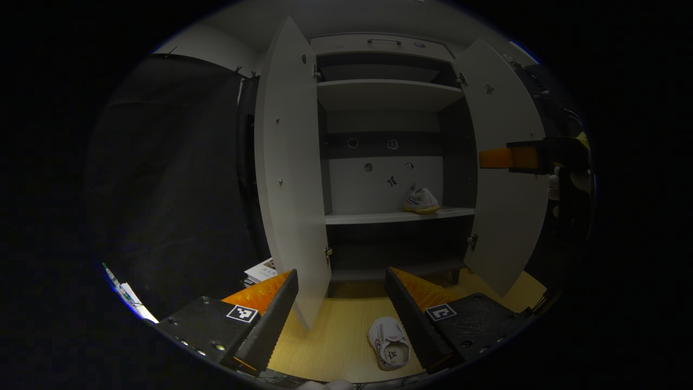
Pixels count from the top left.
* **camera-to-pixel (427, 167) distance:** 66.7 cm
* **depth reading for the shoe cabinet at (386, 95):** 47.4 cm
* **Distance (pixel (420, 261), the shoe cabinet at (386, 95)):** 64.0 cm
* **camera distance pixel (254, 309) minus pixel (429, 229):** -61.9 cm
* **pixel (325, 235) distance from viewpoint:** 45.2 cm
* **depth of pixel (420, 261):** 50.1 cm
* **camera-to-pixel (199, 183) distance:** 61.8 cm
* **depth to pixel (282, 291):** 10.3 cm
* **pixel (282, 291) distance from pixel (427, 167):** 72.4 cm
